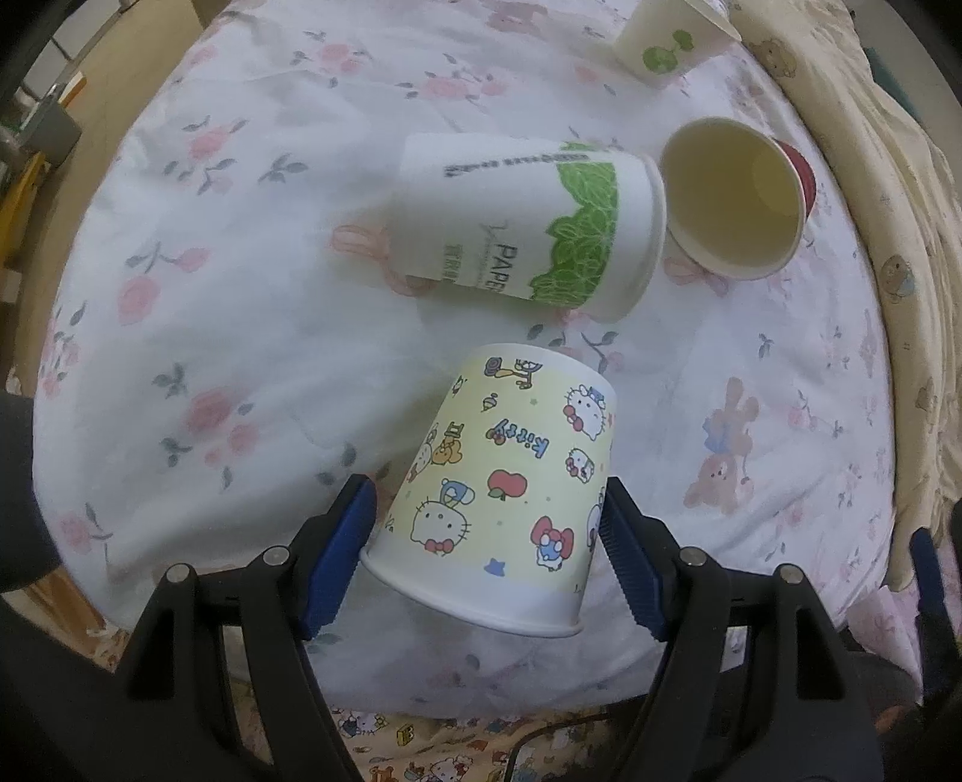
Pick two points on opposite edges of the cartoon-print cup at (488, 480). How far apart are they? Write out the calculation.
Actual span ≈ 5.3 cm
Opposite edges: (413, 461), (600, 510)
Span in pixels = √((600 - 413)² + (510 - 461)²) = 193 px
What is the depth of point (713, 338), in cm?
17.5
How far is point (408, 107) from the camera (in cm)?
14.0
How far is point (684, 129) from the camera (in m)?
0.13
